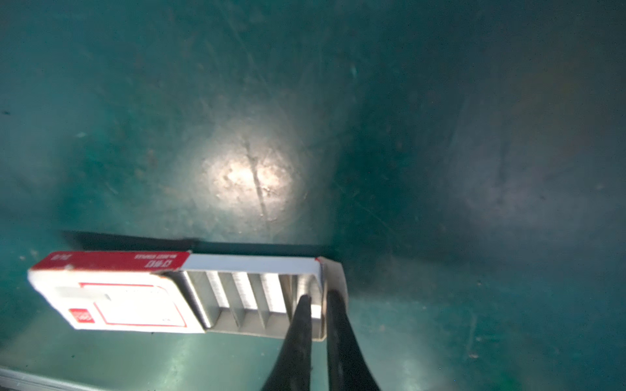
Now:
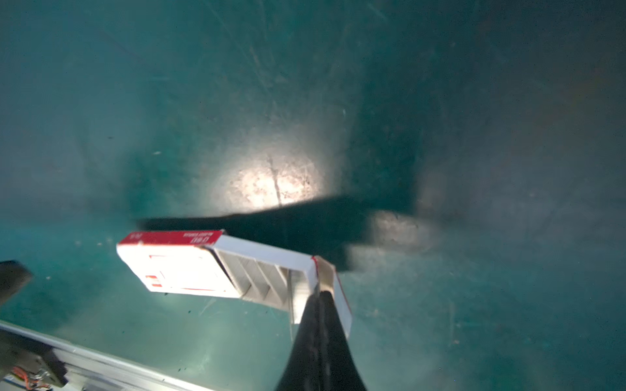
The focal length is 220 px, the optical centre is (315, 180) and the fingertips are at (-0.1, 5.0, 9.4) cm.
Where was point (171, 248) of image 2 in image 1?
[115, 274]
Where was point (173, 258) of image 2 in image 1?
[116, 288]
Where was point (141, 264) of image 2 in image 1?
[66, 294]
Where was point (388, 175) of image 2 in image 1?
[411, 164]
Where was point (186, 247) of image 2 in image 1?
[139, 274]
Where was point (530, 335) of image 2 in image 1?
[559, 346]
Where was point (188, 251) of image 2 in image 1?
[141, 279]
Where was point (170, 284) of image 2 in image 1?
[106, 319]
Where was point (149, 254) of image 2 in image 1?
[81, 282]
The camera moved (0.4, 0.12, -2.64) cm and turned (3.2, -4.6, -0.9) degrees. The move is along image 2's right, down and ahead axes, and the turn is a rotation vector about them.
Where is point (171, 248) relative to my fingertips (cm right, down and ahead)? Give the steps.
Match in image 1: (115, 274)
Lens distortion: small
Corrected for the turn = (115, 274) rotated by (-3.2, 4.6, 0.9) degrees = (139, 279)
Shift in x = 139 - 171 = -32 px
Pixels from centre = 139 - 315 = -176 px
Depth = (focal length * move right - pixels from centre * move ahead) / shift = (220 * 0.4 - (-176) * (-2.64)) / (-32) = (88 - 464.64) / (-32) = -376.64 / (-32) = 11.8 cm
Right of the camera ~ -7.8 cm
Down from the camera ~ 3.4 cm
From the fingertips = (right, down, depth) - fingertips = (-7.8, 3.4, 11.8) - (-0.1, 5.0, 9.4) = (-7.7, -1.6, 2.4) cm
Between the fingers? no
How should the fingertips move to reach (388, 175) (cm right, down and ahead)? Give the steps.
Match in image 1: (411, 164)
Lens distortion: small
Corrected for the turn = (411, 164) rotated by (-3.2, 4.6, 0.9) degrees = (433, 178)
Shift in x = 433 - 388 = 45 px
Pixels from centre = 433 - 315 = 118 px
Depth = (focal length * move right - pixels from centre * move ahead) / shift = (220 * 0.4 - 118 * (-2.64)) / 45 = (88 - (-311.52)) / 45 = 399.52 / 45 = 8.9 cm
Right of the camera = (x - centre x) * depth / focal length = (388 - 315) * 8.9 / 220 = 3.0 cm
Down from the camera = (y - centre y) * depth / focal length = (175 - 180) * 8.9 / 220 = -0.2 cm
From the fingertips = (right, down, depth) - fingertips = (3.0, -0.2, 8.9) - (-0.1, 5.0, 9.4) = (3.1, -5.2, -0.5) cm
Between the fingers? no
